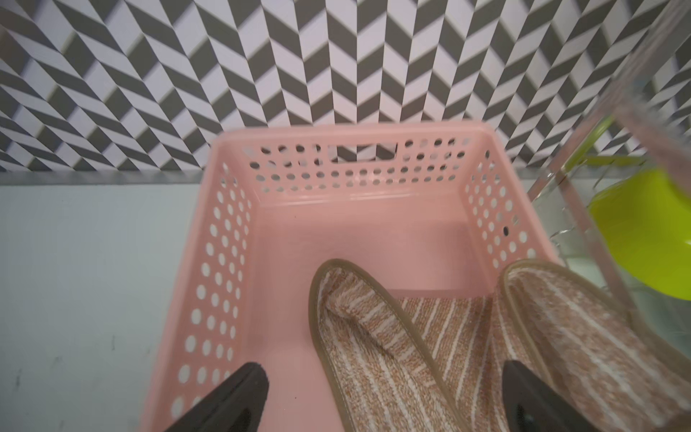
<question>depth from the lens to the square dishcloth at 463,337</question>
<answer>Roughly 0.214 meters</answer>
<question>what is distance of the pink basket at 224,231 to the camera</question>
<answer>Roughly 0.216 meters</answer>
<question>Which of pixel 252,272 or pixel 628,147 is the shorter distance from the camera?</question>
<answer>Pixel 252,272</answer>
